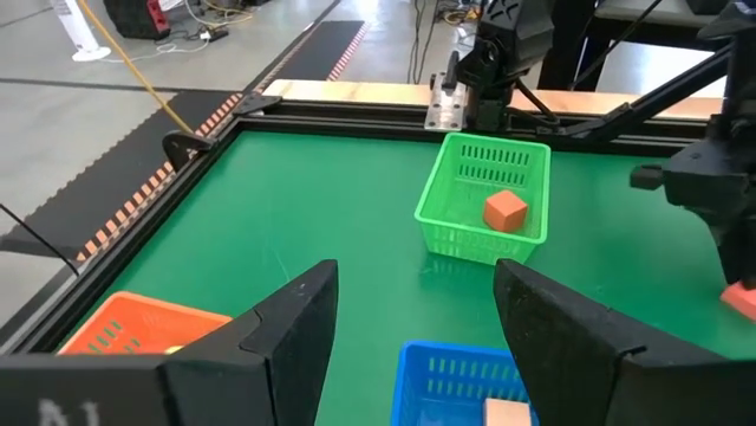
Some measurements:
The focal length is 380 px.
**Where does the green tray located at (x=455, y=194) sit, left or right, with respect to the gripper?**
Right

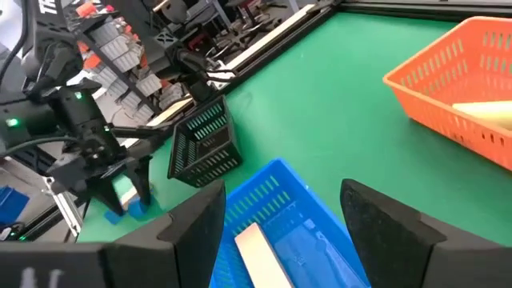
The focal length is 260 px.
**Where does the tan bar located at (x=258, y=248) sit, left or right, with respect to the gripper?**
Left

